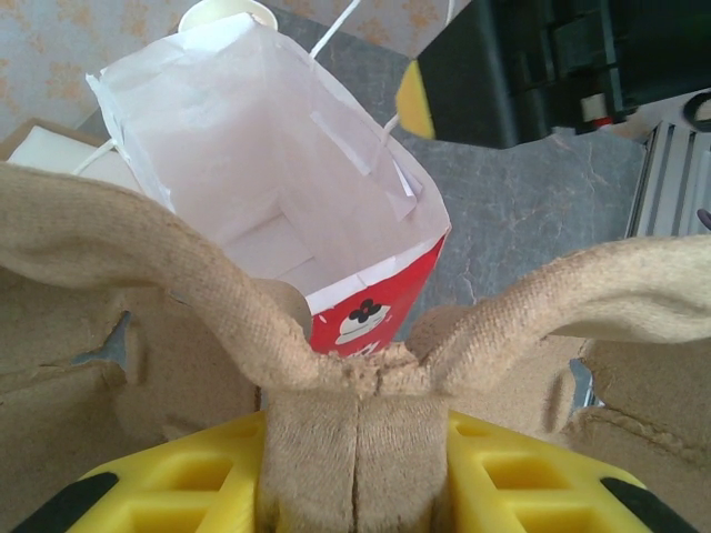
Query: Could you figure out which of the spot at pixel (x=356, y=203) and the spot at pixel (x=527, y=446) is farther away?
Result: spot at pixel (x=356, y=203)
Query: How much farther into the scene does the spot at pixel (x=324, y=86) lie than the cup carrier located at (x=134, y=238) in centimetres?
Result: 22.0
Query: Work out how far the spot at pixel (x=50, y=133) is from the camera's viewpoint. (Unit: centimetres)
Result: 51.2
Query: Tell me whether the spot at pixel (x=469, y=378) is closer to the camera than the spot at pixel (x=329, y=277). (yes/no)
Result: Yes.
